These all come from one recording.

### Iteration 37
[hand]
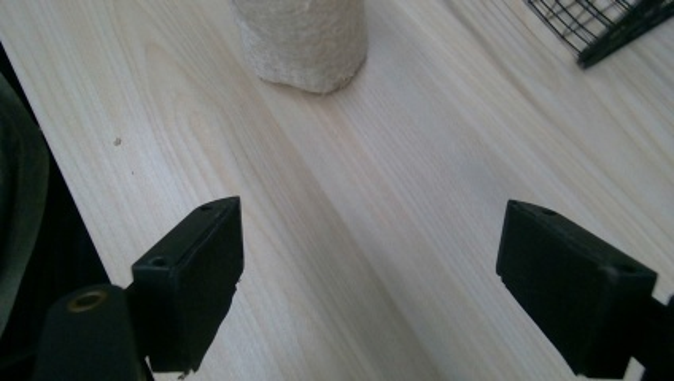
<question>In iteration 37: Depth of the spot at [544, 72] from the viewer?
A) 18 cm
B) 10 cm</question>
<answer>A) 18 cm</answer>
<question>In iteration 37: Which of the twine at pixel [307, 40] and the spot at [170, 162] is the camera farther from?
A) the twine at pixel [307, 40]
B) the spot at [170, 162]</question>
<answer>B) the spot at [170, 162]</answer>

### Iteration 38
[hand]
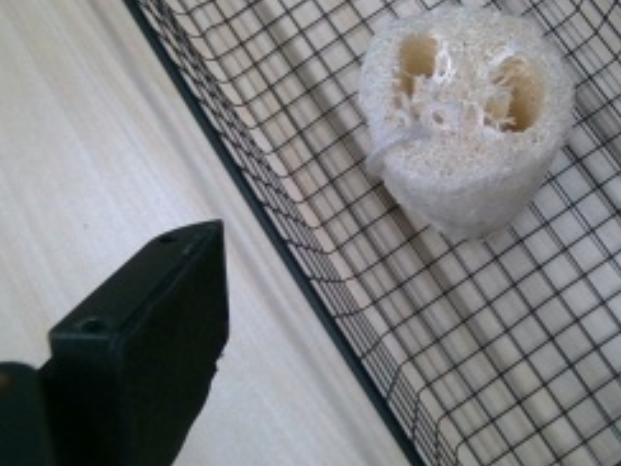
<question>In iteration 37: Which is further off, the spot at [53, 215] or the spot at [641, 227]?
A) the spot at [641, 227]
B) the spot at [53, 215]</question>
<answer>B) the spot at [53, 215]</answer>
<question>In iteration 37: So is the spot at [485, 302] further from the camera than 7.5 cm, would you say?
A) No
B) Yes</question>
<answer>B) Yes</answer>
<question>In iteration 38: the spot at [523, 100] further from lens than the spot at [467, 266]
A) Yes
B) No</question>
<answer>B) No</answer>
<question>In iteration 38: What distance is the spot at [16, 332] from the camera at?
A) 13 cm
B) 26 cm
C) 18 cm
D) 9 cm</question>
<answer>B) 26 cm</answer>
